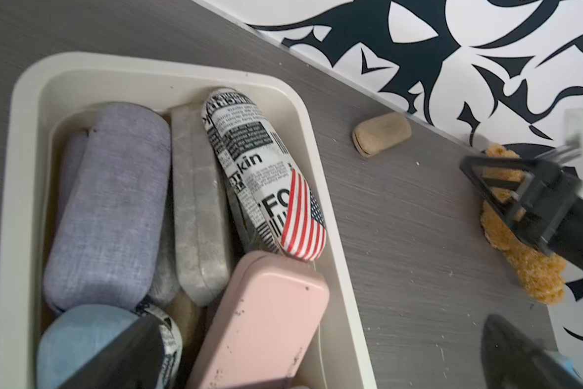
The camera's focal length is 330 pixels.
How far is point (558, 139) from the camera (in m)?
0.863
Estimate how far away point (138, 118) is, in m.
0.272
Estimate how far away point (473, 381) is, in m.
0.554
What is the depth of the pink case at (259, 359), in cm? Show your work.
Real span ≈ 7.2 cm
Edge pixels: (205, 336), (295, 374)
Apparent span = √((295 - 205)² + (374 - 336)²) = 98 px
Distance = focal length · real span / apparent span = 330 · 7.2 / 98 = 24.2 cm
